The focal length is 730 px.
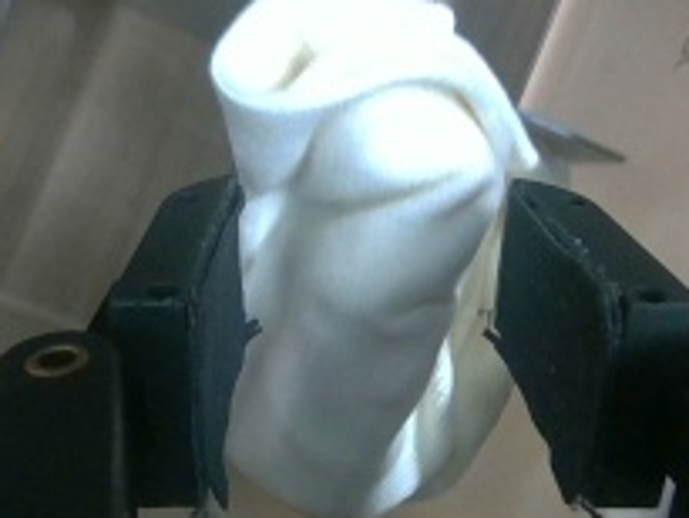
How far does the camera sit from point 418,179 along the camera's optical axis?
9.7 centimetres

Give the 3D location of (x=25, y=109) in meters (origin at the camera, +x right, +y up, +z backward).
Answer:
(-0.070, 0.033, -0.154)

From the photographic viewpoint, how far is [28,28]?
152mm

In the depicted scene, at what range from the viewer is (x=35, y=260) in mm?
158

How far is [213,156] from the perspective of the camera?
16.1 cm

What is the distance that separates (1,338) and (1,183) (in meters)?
0.03

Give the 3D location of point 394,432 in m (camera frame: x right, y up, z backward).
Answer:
(0.007, -0.025, -0.110)

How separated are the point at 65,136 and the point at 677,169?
0.12 meters

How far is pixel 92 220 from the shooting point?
15.9 centimetres

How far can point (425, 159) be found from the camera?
0.10m

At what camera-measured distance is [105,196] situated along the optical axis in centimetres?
15.8

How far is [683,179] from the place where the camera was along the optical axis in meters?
0.11

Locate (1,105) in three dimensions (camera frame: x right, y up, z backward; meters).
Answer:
(-0.075, 0.033, -0.153)

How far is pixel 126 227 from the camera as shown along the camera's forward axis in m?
0.16
